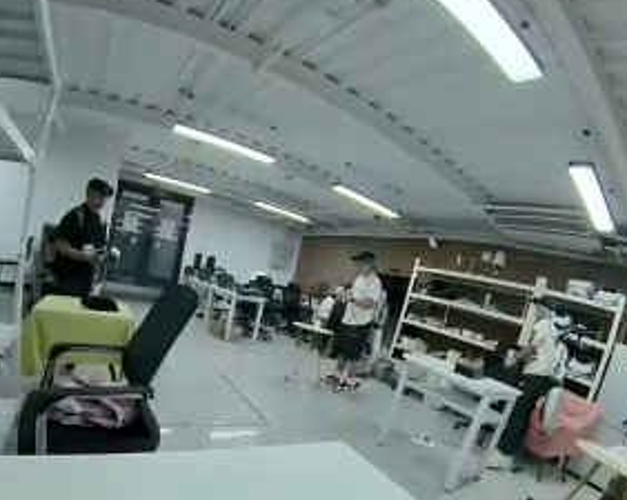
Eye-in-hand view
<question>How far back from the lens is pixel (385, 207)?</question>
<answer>Pixel (385, 207) sits about 5090 millimetres away.</answer>
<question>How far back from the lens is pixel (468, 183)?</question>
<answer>Pixel (468, 183) sits about 4190 millimetres away.</answer>
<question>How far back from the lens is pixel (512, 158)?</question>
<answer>Pixel (512, 158) sits about 3364 millimetres away.</answer>
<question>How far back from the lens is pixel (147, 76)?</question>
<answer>Pixel (147, 76) sits about 3368 millimetres away.</answer>
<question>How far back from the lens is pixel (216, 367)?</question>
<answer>Pixel (216, 367) sits about 3384 millimetres away.</answer>
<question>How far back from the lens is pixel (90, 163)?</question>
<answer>Pixel (90, 163) sits about 4625 millimetres away.</answer>
